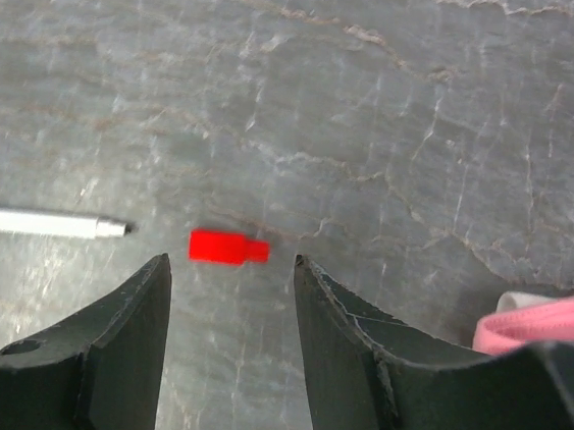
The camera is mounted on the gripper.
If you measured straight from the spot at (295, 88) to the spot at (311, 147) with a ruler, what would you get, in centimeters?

2.7

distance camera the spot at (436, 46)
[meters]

0.197

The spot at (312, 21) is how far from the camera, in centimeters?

19.3

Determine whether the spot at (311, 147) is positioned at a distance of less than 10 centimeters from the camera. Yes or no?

no

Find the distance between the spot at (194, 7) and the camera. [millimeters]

189

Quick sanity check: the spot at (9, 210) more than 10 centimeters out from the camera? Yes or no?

yes

